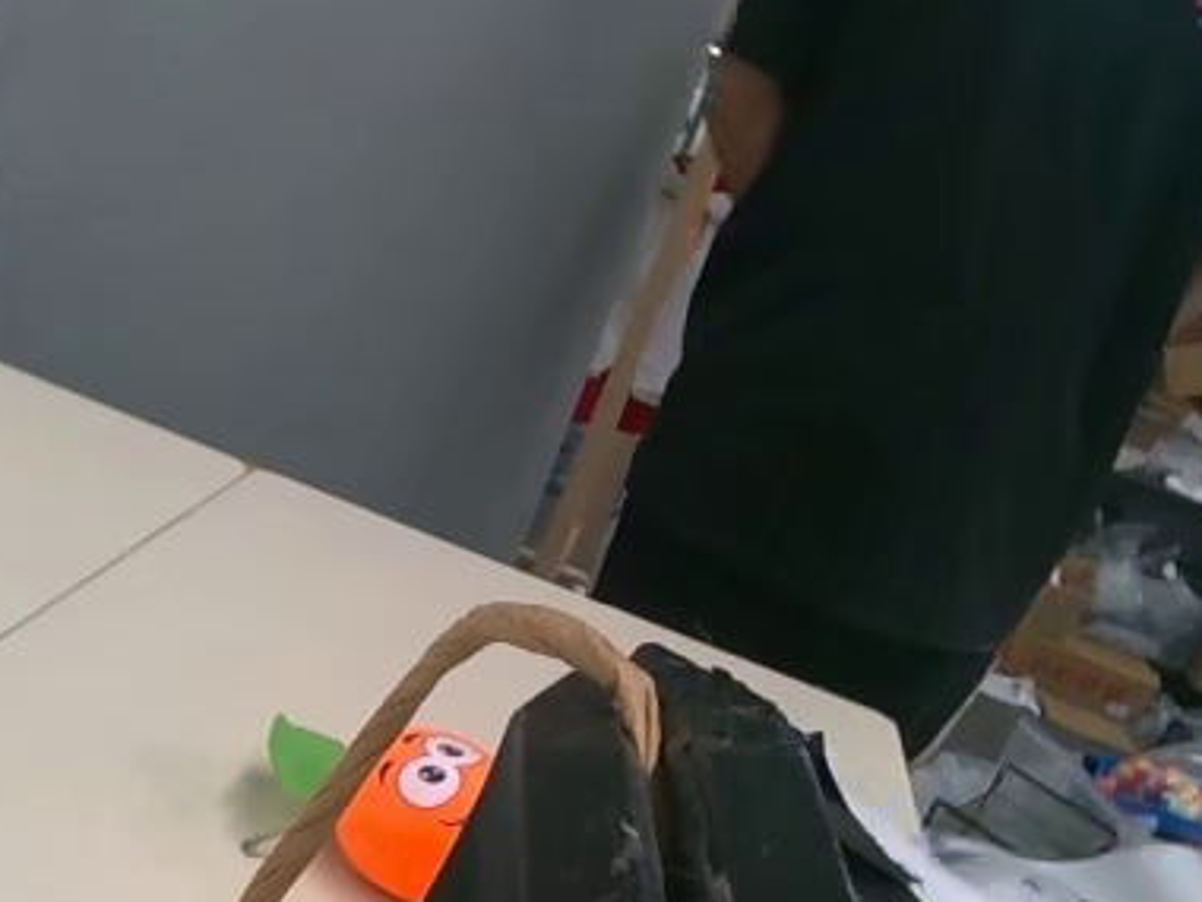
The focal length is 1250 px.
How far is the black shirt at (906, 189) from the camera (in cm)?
90.8
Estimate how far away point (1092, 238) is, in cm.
86.7
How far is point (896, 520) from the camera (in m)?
0.908
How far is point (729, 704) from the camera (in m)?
0.082
